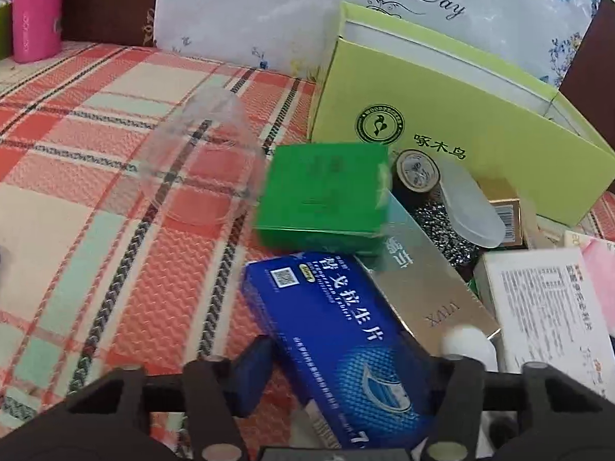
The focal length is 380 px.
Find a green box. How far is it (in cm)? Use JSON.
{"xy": [326, 194], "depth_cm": 18.5}
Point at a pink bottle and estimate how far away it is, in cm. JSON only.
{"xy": [39, 40], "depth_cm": 28.4}
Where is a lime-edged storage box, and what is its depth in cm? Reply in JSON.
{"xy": [400, 84], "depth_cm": 24.4}
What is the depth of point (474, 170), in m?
0.293
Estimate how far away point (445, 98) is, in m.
0.249
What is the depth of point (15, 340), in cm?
12.4
